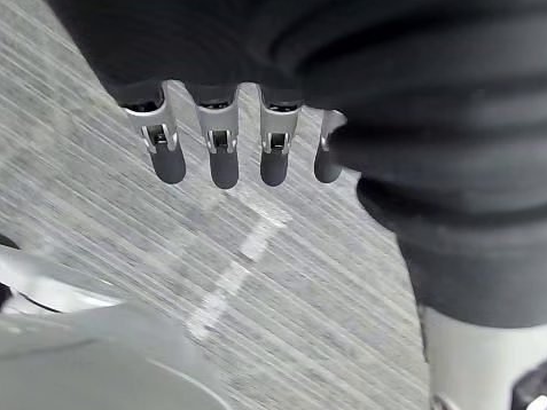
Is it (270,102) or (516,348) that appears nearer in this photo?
(516,348)

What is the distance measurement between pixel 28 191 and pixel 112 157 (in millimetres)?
134

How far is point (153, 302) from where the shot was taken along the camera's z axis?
0.561 meters

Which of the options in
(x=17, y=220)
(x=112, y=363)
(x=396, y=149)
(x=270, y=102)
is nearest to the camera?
(x=396, y=149)

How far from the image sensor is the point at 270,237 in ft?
2.131

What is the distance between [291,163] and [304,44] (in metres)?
0.648

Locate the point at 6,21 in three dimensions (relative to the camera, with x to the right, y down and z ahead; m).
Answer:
(-0.467, -0.322, 0.623)

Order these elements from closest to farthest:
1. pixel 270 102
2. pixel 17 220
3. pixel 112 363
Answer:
pixel 270 102 < pixel 112 363 < pixel 17 220

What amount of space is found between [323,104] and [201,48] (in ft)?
0.100

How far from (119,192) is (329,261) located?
1.308 feet

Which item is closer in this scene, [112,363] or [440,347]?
[440,347]

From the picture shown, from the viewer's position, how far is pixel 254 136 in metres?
0.700

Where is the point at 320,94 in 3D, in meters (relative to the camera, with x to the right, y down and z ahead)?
(0.009, -0.022, 0.067)

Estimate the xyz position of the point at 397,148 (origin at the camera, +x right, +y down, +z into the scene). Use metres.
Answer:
(0.022, -0.010, 0.060)

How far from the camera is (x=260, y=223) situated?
651 mm

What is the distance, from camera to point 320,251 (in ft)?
2.202

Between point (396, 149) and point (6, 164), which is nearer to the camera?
point (396, 149)

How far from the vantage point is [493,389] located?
0.252 ft

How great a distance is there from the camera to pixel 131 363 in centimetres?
20.9

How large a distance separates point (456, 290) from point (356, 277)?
632 millimetres

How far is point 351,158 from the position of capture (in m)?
0.070

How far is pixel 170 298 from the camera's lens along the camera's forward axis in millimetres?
570

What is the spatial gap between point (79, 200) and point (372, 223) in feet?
1.789
